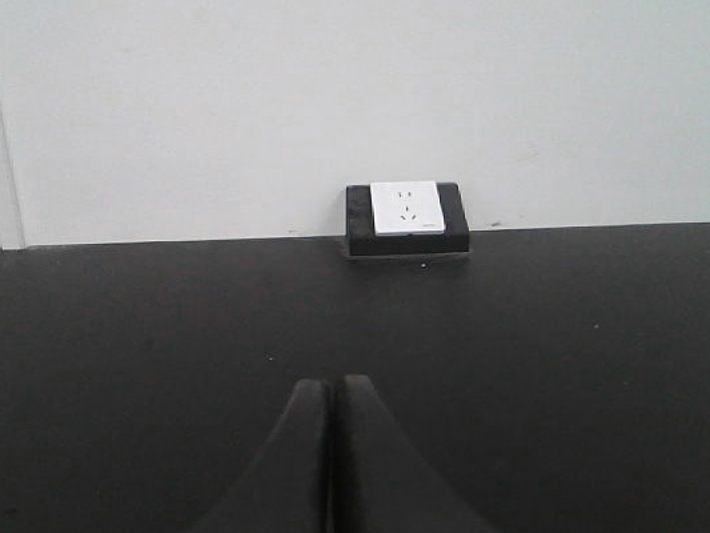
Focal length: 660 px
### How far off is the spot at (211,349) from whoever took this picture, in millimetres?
~574 mm.

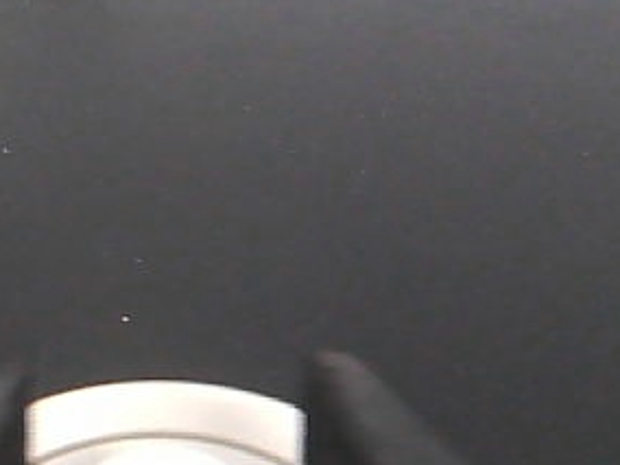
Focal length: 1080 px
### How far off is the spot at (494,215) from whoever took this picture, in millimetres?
~339 mm.

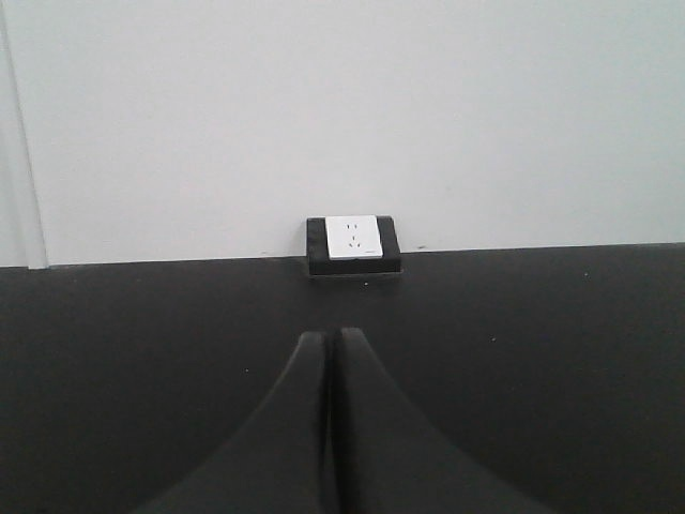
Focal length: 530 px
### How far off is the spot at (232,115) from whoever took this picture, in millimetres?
~820 mm.

